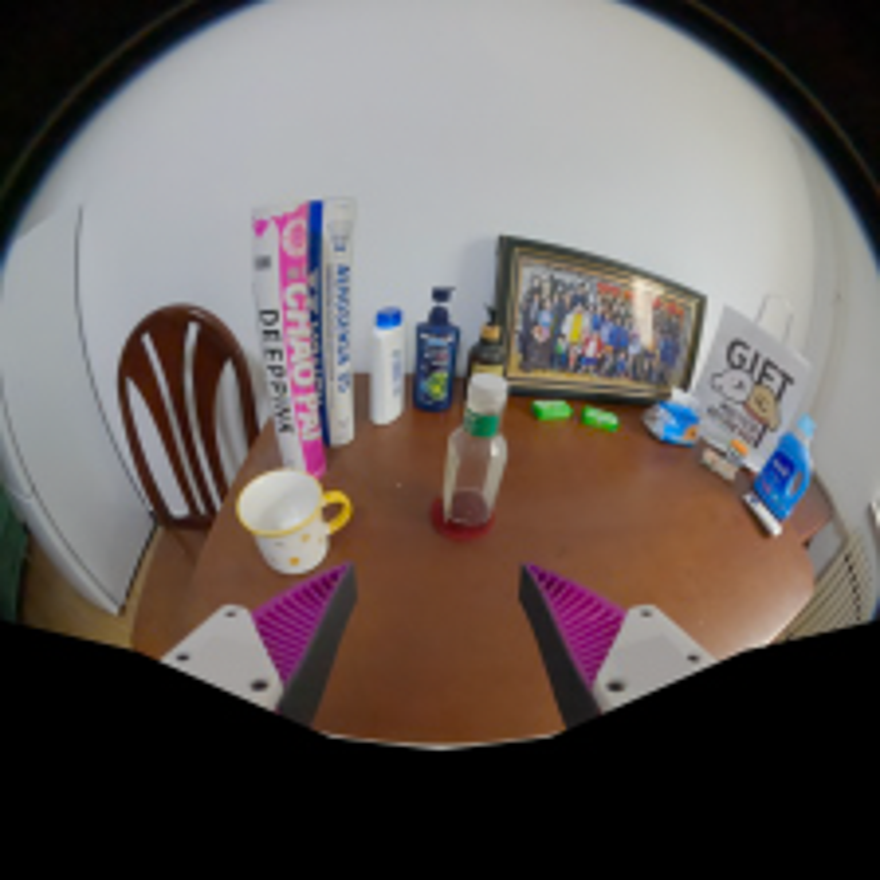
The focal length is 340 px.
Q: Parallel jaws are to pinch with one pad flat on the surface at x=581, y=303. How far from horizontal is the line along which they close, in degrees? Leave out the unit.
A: 10
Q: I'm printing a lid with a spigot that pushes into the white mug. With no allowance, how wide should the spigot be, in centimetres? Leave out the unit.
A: 8.9
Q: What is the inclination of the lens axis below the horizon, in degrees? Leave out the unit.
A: 36
